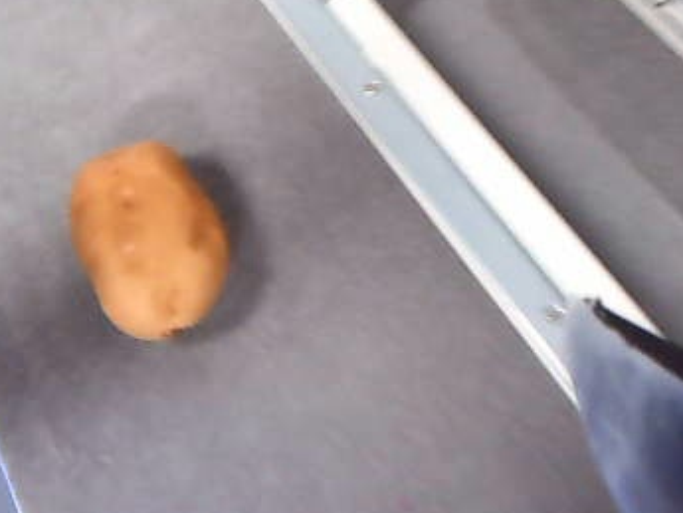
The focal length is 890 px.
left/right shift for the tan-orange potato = left by 0.054 m
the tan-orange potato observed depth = 0.375 m
